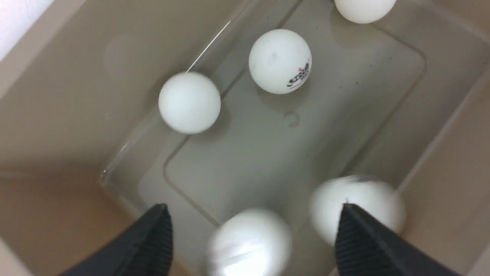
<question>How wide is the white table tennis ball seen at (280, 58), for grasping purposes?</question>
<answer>39 millimeters</answer>
